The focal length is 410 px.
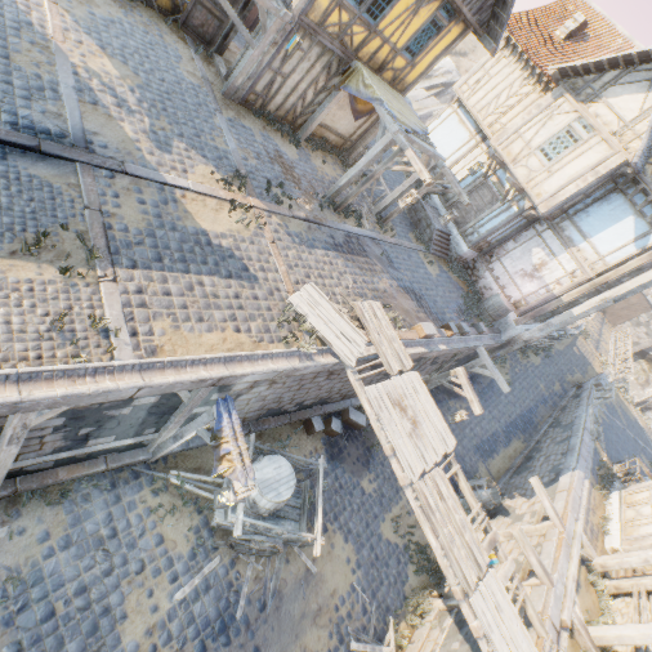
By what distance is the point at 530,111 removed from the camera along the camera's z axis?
16.6 m

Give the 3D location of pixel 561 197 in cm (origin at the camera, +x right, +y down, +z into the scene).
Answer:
(876, -487, 1582)

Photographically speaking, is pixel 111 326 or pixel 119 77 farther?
pixel 119 77

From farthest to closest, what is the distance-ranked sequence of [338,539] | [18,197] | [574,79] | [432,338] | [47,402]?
[574,79], [432,338], [338,539], [18,197], [47,402]

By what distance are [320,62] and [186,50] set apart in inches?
160

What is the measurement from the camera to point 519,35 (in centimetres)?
1781

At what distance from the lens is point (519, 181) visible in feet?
55.0

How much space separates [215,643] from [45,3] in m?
13.6

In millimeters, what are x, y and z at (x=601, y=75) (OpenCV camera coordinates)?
(10072, -9273, 15267)

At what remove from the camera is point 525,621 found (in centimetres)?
1005

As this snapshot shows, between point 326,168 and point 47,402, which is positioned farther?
point 326,168

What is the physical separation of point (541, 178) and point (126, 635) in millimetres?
18449

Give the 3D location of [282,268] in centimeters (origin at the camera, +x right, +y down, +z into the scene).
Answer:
(-104, -137, 955)

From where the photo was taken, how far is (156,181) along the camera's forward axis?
7882 millimetres

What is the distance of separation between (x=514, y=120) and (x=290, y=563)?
19.0m

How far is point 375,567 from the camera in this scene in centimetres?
1172

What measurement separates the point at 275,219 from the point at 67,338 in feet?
20.3

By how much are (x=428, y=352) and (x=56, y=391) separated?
33.1ft

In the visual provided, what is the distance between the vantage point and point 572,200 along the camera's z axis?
52.3 feet

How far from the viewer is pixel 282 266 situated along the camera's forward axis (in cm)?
960

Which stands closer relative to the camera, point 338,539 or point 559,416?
point 338,539

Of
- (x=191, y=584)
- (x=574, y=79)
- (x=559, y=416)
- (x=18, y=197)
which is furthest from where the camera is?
(x=559, y=416)

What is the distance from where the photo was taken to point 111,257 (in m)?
6.37
